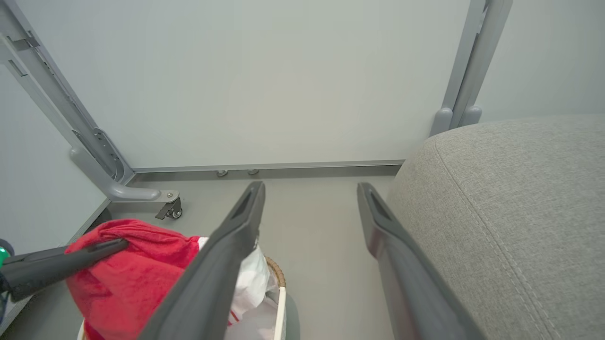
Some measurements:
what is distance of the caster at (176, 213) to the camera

around 66.4 cm

